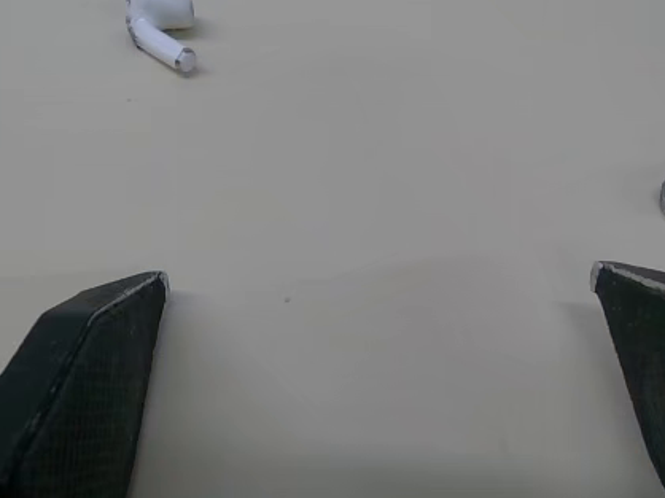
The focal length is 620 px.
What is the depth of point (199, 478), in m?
0.087
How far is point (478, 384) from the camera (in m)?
0.100
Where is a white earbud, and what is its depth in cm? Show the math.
Pixel: (161, 8)
Endpoints: (128, 26), (191, 26)
Size in pixels = 191 - 128 = 63 px
True size ~ 1.5 cm
Distance = focal length * true size / size in pixels = 620 * 1.5 / 63 = 14.8 cm
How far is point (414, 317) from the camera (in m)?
0.107
